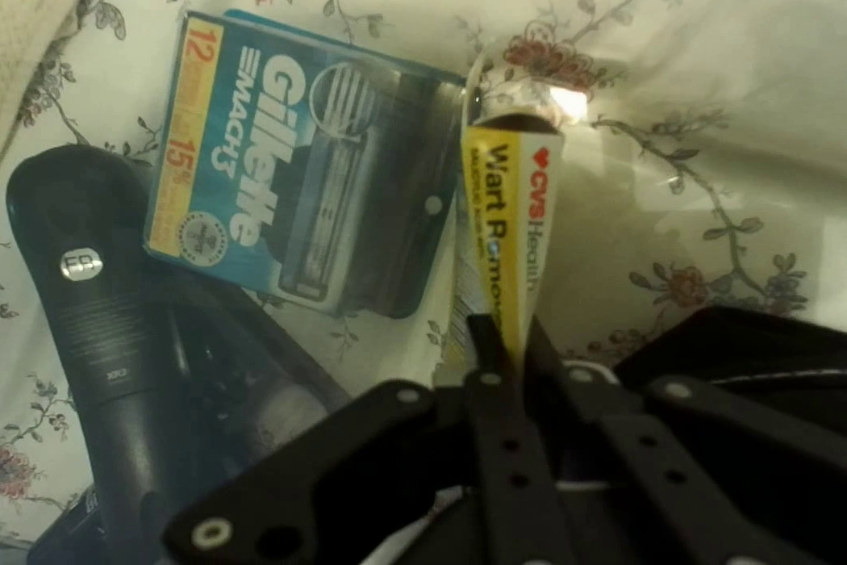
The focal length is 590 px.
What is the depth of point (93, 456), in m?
0.243
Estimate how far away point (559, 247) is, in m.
0.229
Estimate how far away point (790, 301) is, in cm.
21.2
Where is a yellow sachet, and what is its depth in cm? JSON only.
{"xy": [512, 218], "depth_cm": 14.4}
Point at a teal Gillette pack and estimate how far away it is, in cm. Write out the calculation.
Position in the image: (246, 153)
Endpoints: (272, 295), (335, 42)
Span in the image = sqrt((335 - 272)^2 + (295 - 42)^2) = 261 px
Actual span: about 9.3 cm
Distance from the camera = focal length * actual span / span in the image = 590 * 9.3 / 261 = 21.0 cm
